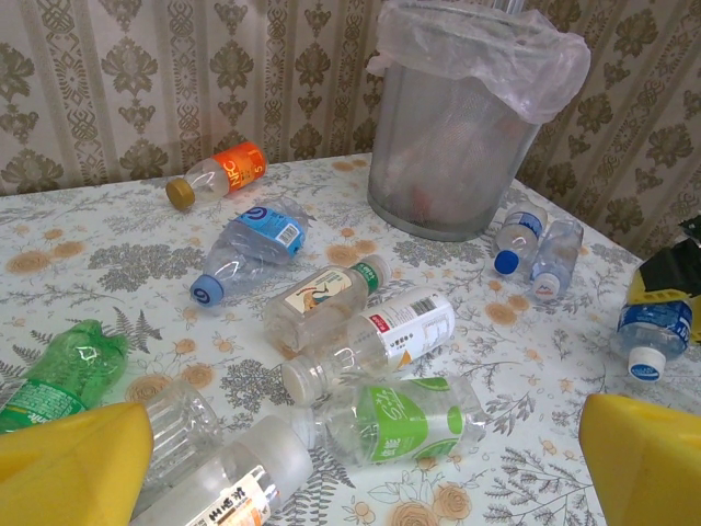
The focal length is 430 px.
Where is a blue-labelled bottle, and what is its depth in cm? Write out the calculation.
Position in the image: (259, 241)
Opposite edges: (226, 225), (267, 278)
Size in pixels = √((267 − 226)² + (278 − 225)²) = 67 px
Physical size ≈ 8.0 cm
Distance from the camera = focal length × physical size ÷ size in pixels = 430 × 8.0 ÷ 67 = 51.3 cm
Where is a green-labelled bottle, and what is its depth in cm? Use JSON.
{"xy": [83, 362], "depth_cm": 33.4}
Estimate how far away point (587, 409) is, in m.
0.092
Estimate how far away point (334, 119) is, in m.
0.803
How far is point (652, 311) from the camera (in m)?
0.455
